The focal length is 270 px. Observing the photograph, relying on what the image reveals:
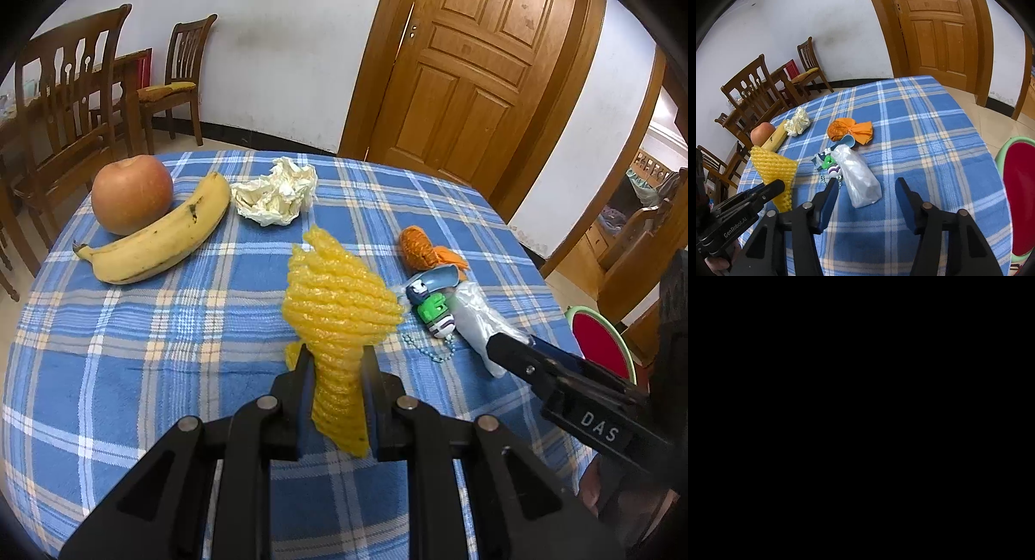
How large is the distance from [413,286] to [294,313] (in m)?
0.10

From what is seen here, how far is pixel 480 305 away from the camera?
0.16 meters

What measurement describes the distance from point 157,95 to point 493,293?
1.64 m

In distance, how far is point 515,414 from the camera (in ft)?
0.48

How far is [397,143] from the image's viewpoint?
1.36m

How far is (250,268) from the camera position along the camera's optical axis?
17.9 centimetres

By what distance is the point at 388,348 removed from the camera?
0.16m

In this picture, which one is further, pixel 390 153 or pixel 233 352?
pixel 390 153

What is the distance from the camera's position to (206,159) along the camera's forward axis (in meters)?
0.26

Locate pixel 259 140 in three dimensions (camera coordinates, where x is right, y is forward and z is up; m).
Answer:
(-0.498, 1.392, 0.881)

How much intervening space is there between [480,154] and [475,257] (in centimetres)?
130.7

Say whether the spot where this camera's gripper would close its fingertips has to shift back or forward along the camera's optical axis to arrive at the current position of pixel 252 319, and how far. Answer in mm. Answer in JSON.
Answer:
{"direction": "forward", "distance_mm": 24}

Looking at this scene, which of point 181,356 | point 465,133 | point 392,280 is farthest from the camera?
point 465,133

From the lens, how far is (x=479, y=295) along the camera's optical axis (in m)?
0.17

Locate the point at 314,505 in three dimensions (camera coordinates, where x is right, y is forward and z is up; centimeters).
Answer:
(-1.3, 9.6, -10.8)

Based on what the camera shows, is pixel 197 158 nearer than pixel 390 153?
Yes

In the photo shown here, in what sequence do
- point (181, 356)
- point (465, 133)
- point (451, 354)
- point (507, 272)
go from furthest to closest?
point (465, 133)
point (507, 272)
point (451, 354)
point (181, 356)

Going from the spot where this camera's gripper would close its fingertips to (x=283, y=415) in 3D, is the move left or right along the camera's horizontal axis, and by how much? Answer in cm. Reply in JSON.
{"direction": "left", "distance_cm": 1.8}

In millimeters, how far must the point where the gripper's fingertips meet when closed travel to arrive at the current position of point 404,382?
50

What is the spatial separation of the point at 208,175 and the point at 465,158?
4.763 ft

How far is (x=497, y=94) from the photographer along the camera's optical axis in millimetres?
902

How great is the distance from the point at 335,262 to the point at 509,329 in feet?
0.44

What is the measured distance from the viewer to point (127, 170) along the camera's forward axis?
0.14 metres

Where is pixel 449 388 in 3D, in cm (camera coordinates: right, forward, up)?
(7.0, 15.3, -6.7)

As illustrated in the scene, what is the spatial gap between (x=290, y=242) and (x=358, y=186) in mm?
124

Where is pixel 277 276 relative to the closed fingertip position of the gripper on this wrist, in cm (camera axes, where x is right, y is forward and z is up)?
(-4.4, 5.0, 4.0)

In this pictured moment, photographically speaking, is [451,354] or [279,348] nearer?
[279,348]
